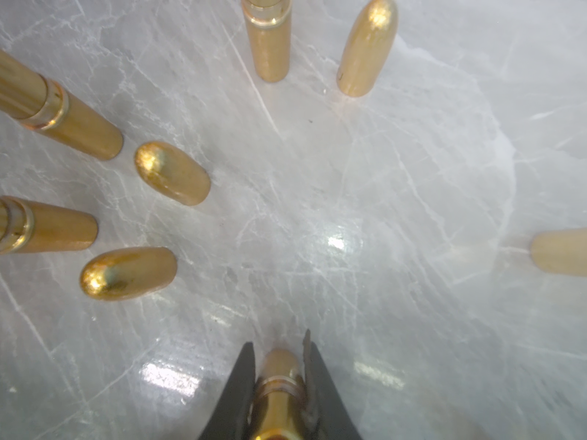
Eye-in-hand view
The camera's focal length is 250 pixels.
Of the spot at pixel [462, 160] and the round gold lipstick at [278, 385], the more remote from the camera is the spot at pixel [462, 160].
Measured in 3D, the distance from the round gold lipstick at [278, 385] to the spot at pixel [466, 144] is 130 millimeters.
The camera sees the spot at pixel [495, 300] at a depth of 117 millimeters.
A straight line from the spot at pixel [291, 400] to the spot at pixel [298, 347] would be 39 millimeters long.
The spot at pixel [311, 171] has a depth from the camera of 121 millimeters.
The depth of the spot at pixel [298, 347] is 113 millimeters.
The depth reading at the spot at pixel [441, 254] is 119 millimeters.
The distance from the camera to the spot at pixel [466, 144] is 124 millimeters.
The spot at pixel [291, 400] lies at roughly 74 millimeters from the camera.
